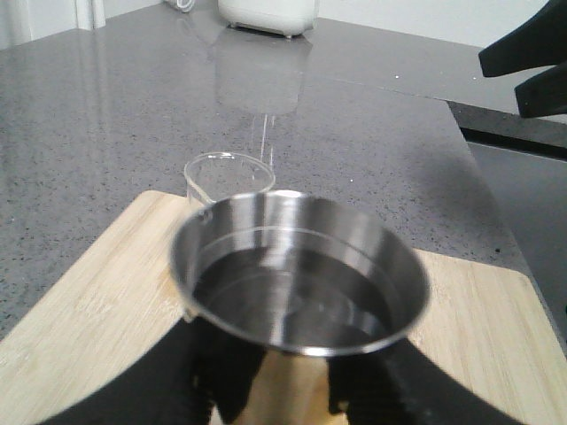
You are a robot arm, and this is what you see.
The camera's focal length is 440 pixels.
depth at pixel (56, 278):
25.8 cm
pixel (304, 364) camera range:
6.7 cm
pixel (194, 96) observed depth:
55.1 cm
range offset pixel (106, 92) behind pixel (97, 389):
44.7 cm
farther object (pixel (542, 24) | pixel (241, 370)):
pixel (542, 24)
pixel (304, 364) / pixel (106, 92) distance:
51.6 cm
